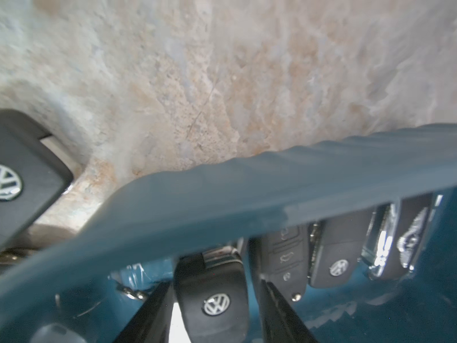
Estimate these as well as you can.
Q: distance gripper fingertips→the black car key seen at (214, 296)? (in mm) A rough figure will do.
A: about 9 mm
